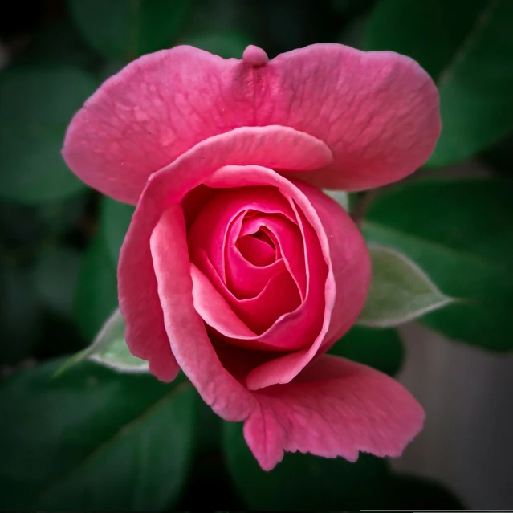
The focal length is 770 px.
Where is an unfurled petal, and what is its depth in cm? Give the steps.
Location: (332, 413)
Edge pixels: (244, 425), (421, 407)
Span in the image = √((421 - 244)² + (425 - 407)²) = 178 px
True span ≈ 3.2 cm
Distance from the camera = focal length × true span / span in the image = 770 × 3.2 / 178 = 13.8 cm
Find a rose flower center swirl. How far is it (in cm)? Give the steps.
Location: (254, 266)
Edge pixels: (238, 188), (271, 350)
Span in the image = √((271 - 238)² + (350 - 188)²) = 165 px
True span ≈ 2.9 cm
Distance from the camera = focal length × true span / span in the image = 770 × 2.9 / 165 = 13.5 cm
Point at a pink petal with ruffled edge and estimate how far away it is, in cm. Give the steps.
Location: (258, 92)
Edge pixels: (72, 121), (438, 105)
Span in the image = √((438 - 72)² + (121 - 105)²) = 366 px
True span ≈ 6.3 cm
Distance from the camera = focal length × true span / span in the image = 770 × 6.3 / 366 = 13.3 cm
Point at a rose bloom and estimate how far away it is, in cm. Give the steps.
Location: (258, 230)
Edge pixels: (226, 60), (300, 449)
Span in the image = √((300 - 226)² + (449 - 60)²) = 396 px
True span ≈ 6.8 cm
Distance from the camera = focal length × true span / span in the image = 770 × 6.8 / 396 = 13.2 cm
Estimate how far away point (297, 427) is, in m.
0.13
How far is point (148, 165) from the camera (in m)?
0.14
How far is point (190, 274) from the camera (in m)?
0.13
